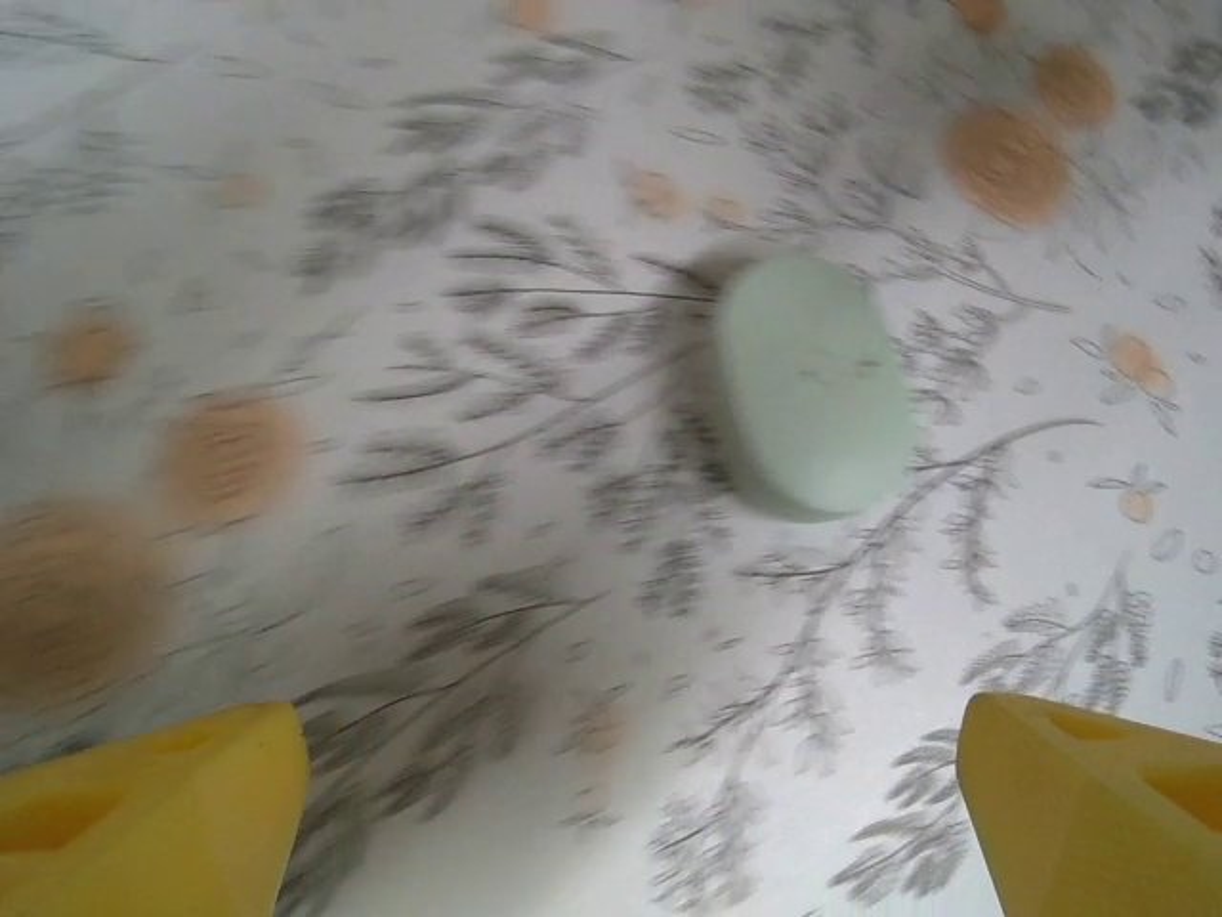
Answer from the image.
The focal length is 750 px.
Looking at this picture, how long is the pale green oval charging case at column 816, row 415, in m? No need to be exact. 0.06 m.
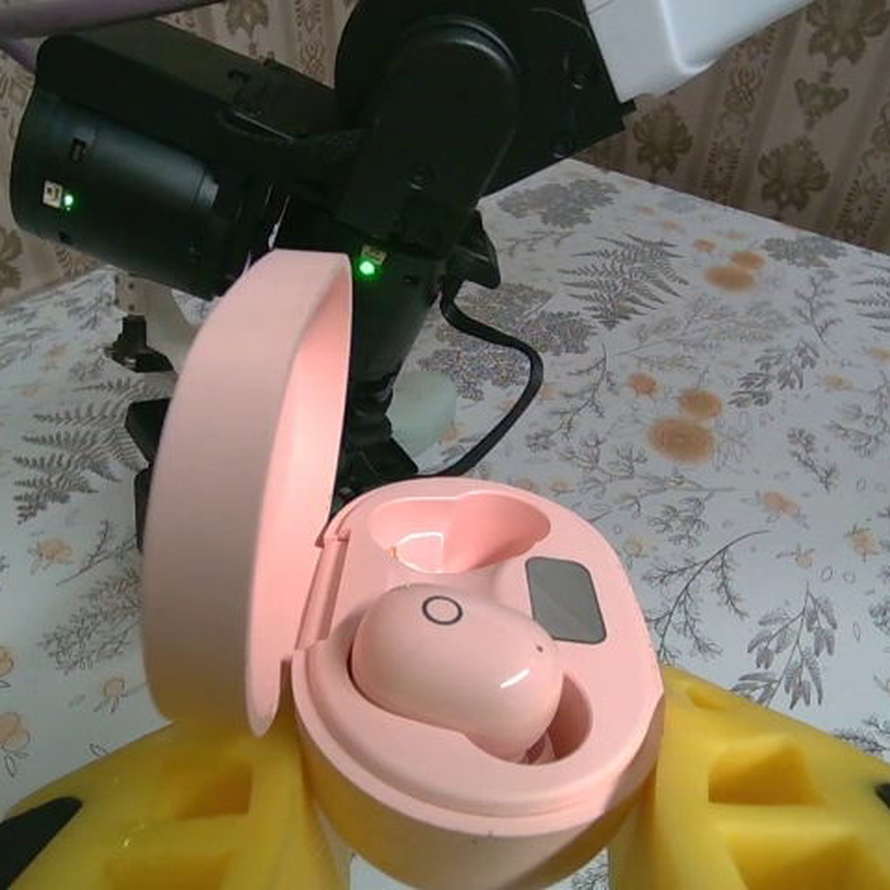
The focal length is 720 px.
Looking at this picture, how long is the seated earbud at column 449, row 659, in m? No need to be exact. 0.02 m.
